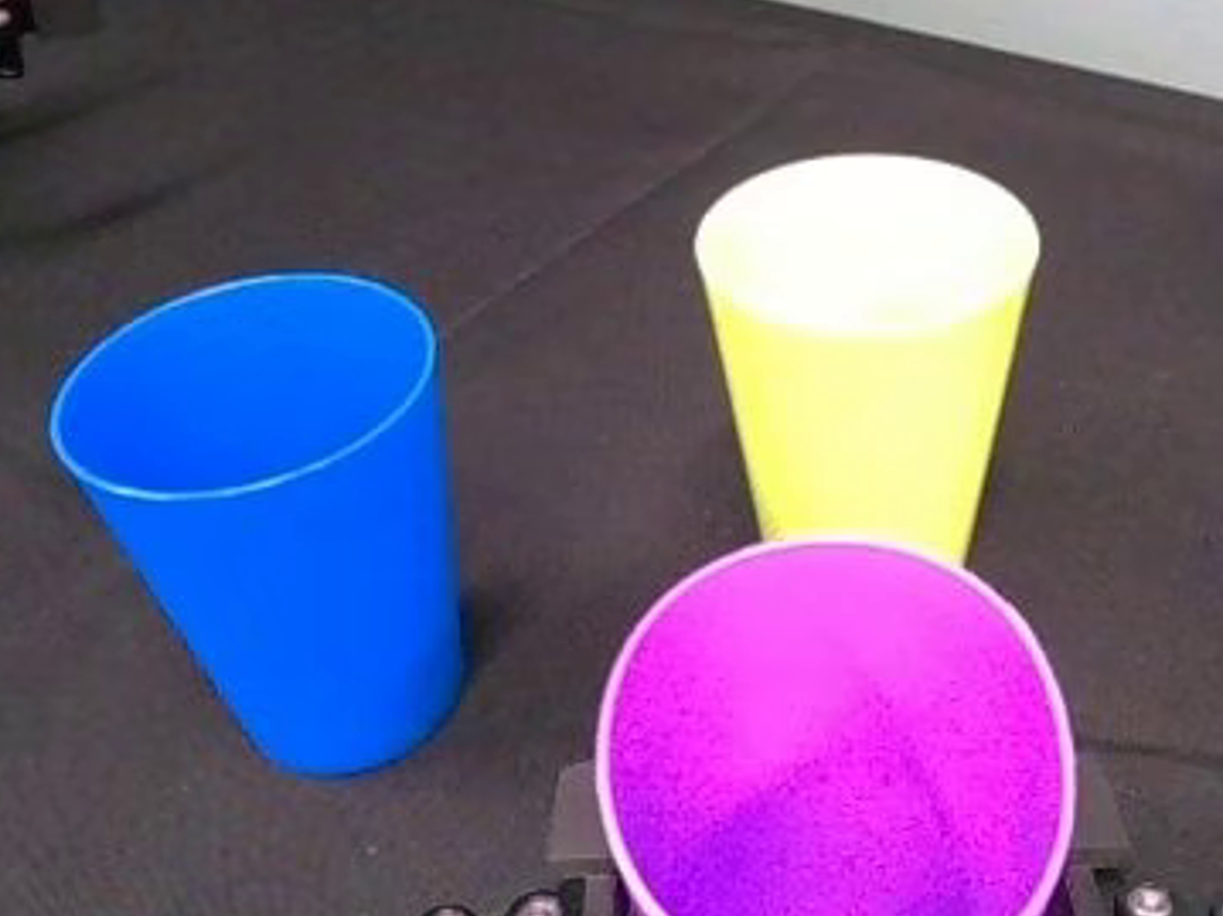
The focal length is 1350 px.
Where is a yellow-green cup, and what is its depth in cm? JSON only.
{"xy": [863, 277], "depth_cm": 28.7}
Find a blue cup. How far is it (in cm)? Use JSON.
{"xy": [250, 430], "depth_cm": 26.2}
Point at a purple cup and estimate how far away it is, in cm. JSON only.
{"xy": [836, 737], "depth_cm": 19.0}
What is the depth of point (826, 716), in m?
0.188
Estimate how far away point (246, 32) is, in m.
0.565
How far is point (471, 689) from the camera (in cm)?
27.5
